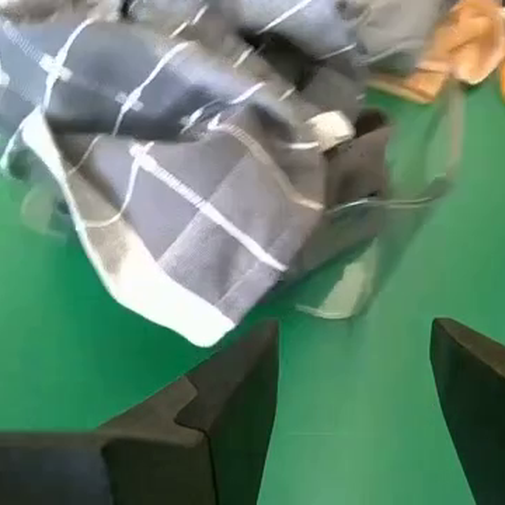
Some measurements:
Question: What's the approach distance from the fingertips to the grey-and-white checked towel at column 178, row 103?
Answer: Around 9.5 cm.

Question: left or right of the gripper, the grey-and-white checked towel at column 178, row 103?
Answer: Left.

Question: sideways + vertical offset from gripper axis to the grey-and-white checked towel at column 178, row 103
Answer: 6.5 cm left, 5.2 cm up.

